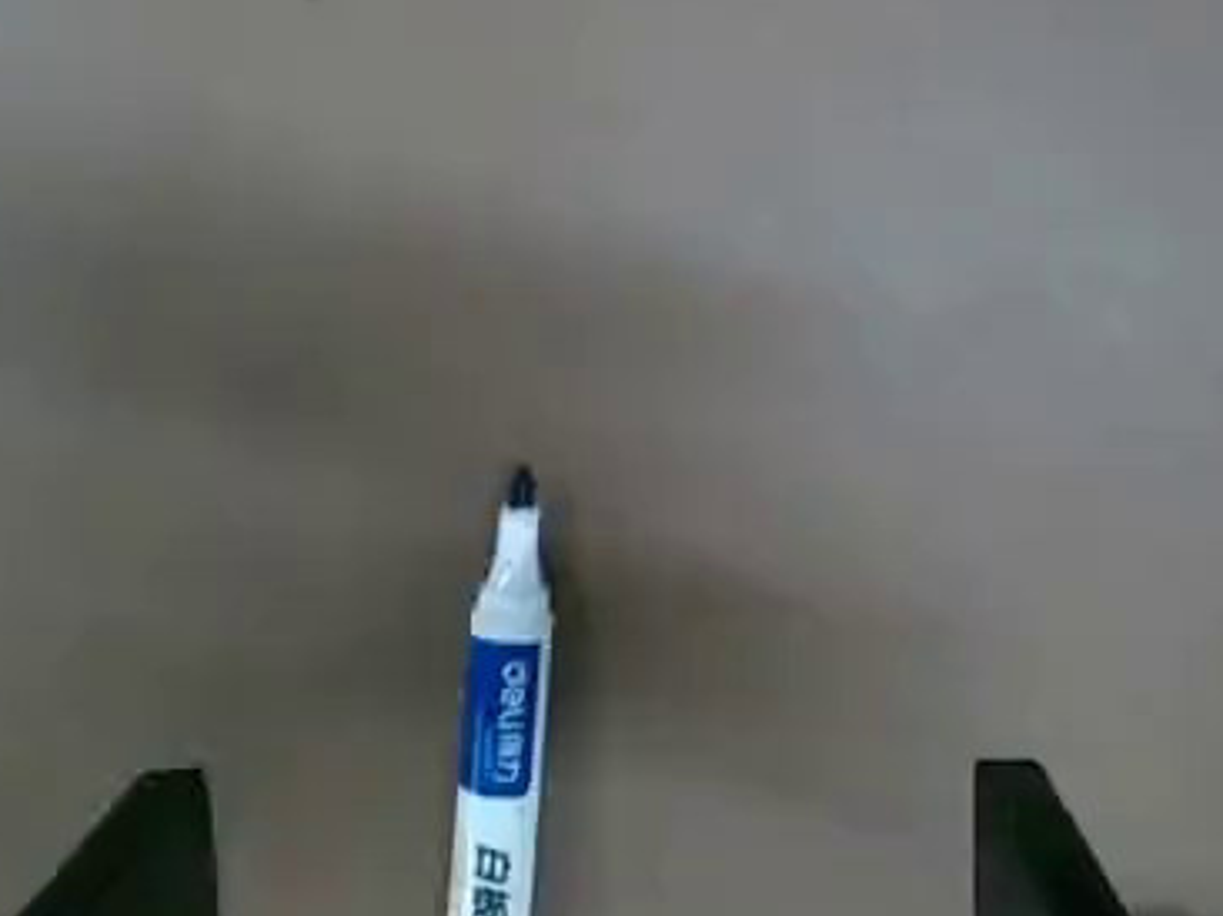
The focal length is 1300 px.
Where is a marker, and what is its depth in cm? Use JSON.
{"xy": [496, 820], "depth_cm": 22.9}
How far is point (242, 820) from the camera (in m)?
0.243
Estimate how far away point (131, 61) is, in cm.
23.9
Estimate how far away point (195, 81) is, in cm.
23.8
